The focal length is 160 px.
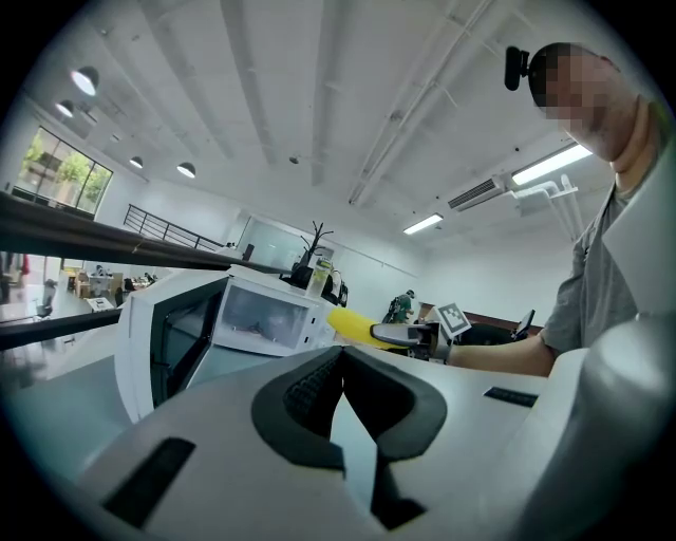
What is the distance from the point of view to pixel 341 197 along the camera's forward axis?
14.389 ft

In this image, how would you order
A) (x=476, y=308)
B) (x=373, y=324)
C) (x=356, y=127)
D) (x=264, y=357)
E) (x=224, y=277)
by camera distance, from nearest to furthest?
(x=373, y=324) < (x=224, y=277) < (x=264, y=357) < (x=356, y=127) < (x=476, y=308)

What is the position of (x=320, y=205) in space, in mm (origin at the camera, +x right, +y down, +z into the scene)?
(-527, -1832, 4338)

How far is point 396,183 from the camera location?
303.1 cm

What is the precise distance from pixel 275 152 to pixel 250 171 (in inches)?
44.63

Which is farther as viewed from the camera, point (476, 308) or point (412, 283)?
point (412, 283)

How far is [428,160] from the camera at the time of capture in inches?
83.58

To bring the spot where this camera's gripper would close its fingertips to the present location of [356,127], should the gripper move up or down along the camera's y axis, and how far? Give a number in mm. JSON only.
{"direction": "up", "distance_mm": 2445}

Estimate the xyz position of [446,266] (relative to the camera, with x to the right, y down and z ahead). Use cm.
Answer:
(287.9, -8.6, 384.2)

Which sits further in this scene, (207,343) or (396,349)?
(207,343)

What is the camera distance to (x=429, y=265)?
452.5cm

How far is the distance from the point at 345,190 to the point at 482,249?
144.03 inches

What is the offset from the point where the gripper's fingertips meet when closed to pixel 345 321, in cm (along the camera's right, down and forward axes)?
(0.4, 3.8, 16.4)

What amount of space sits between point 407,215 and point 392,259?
135.2 cm

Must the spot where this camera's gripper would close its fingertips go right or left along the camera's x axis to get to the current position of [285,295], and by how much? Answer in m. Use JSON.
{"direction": "left", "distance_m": 0.186}

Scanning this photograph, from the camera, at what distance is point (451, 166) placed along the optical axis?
6.493 feet

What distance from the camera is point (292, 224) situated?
425.3 cm

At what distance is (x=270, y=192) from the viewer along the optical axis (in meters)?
4.137

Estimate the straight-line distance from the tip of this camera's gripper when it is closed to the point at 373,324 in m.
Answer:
0.160

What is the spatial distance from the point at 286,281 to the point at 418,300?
14.445 ft

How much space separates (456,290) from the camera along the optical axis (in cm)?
329.9

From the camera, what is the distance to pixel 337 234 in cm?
441.5

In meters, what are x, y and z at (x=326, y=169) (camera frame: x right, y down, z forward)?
(-0.298, -2.449, 3.520)

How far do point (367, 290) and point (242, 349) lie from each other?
420.6cm

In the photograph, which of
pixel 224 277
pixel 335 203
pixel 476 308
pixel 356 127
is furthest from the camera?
pixel 335 203

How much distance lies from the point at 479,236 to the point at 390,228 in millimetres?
2390
